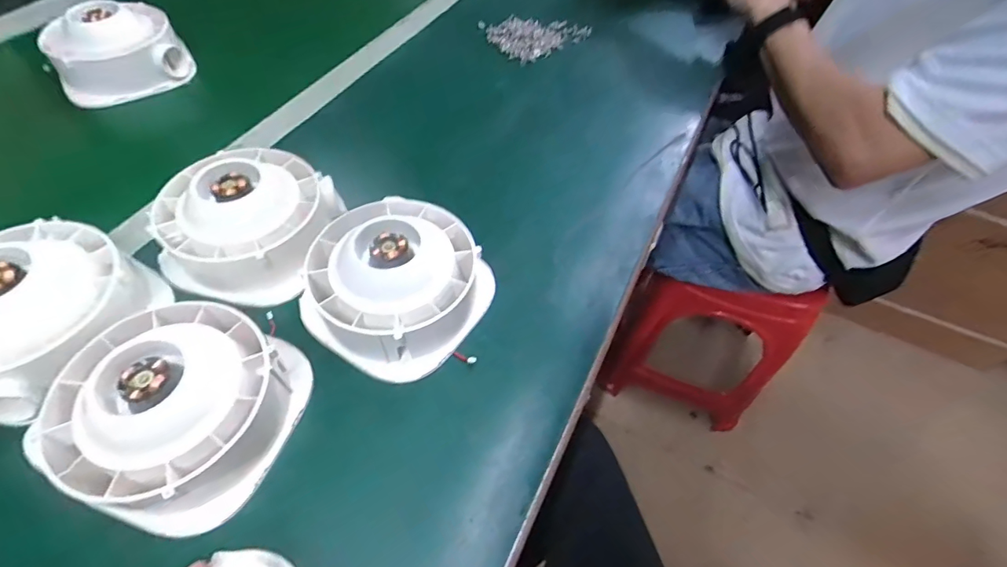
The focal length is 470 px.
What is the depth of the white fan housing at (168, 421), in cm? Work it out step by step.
Edge pixels: (232, 306), (105, 513)
Physical size ≈ 15.8 cm
Size in pixels = √((232 − 105)² + (513 − 306)²) = 243 px
Distance = focal length × physical size ÷ size in pixels = 470 × 15.8 ÷ 243 = 30.6 cm
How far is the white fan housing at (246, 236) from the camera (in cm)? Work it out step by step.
Edge pixels: (148, 212), (346, 211)
Physical size ≈ 16.8 cm
Size in pixels = √((346 − 148)² + (212 − 211)²) = 198 px
Distance = focal length × physical size ÷ size in pixels = 470 × 16.8 ÷ 198 = 39.9 cm
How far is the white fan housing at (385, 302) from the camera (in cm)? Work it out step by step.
Edge pixels: (450, 212), (339, 355)
Physical size ≈ 14.4 cm
Size in pixels = √((450 − 339)² + (355 − 212)²) = 181 px
Distance = focal length × physical size ÷ size in pixels = 470 × 14.4 ÷ 181 = 37.4 cm
